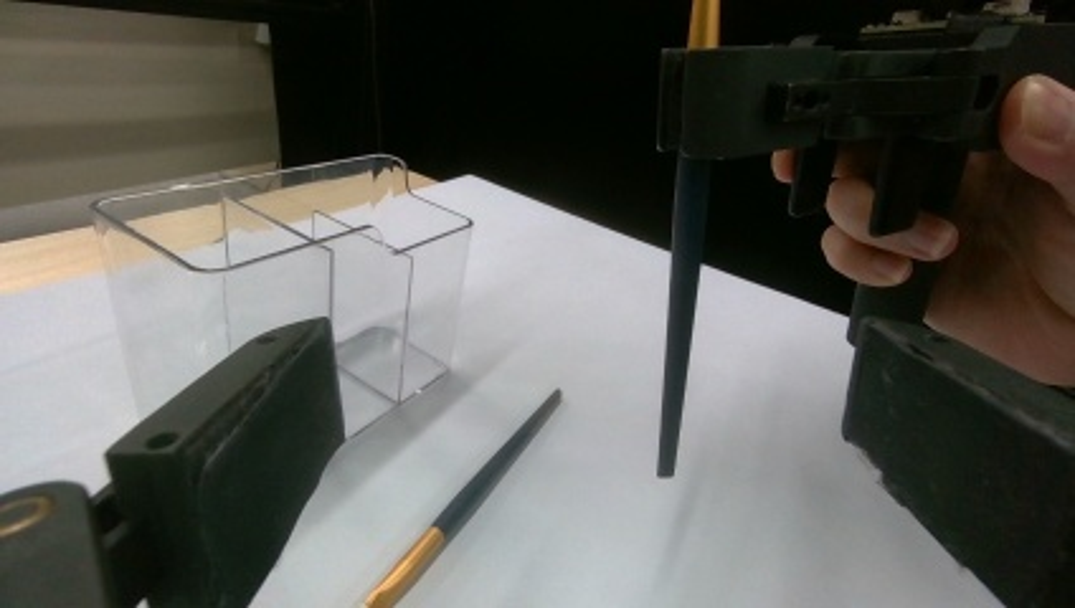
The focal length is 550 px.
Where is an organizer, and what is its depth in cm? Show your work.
Pixel: (244, 231)
Opposite edges: (119, 332), (462, 278)
Size in the image = √((462 − 119)² + (332 − 278)²) = 347 px
True size ≈ 13.0 cm
Depth = focal length × true size ÷ size in the image = 550 × 13.0 ÷ 347 = 20.6 cm
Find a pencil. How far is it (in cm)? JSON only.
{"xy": [703, 36], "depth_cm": 12.5}
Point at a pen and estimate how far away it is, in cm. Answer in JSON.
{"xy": [452, 518], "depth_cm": 20.6}
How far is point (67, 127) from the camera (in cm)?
121.5
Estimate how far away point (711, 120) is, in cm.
11.9
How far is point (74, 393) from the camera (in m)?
0.229
